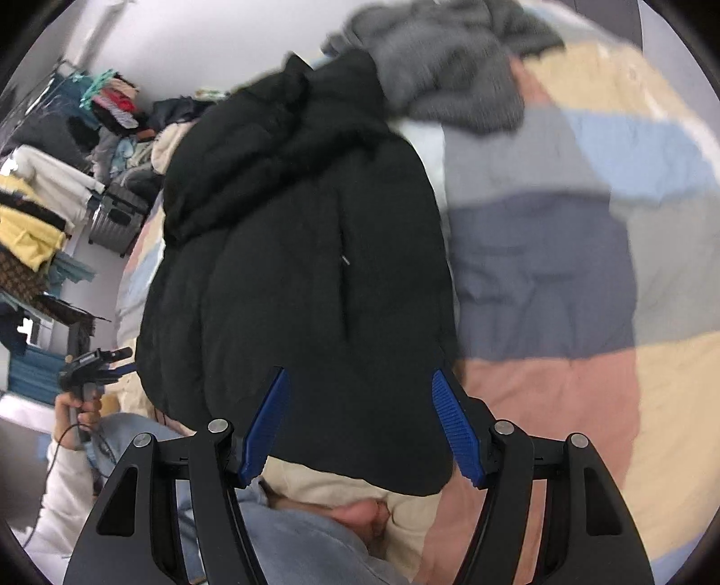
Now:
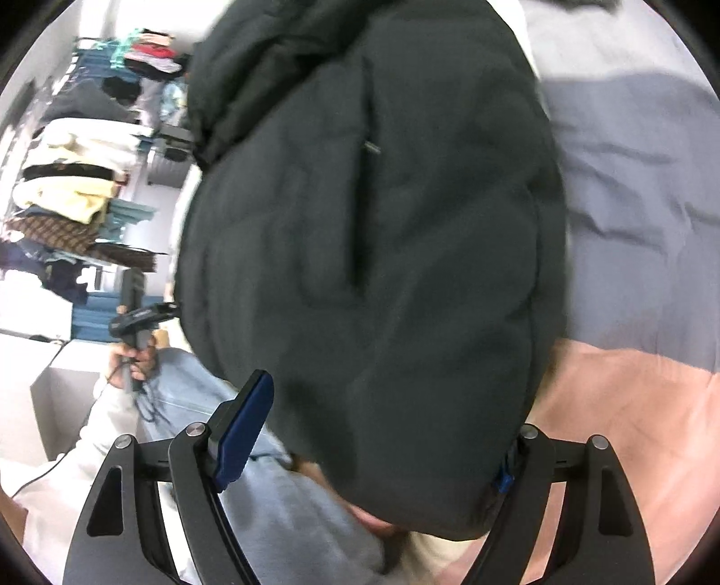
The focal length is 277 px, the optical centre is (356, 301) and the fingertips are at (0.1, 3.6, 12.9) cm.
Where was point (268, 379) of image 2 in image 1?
[286, 376]
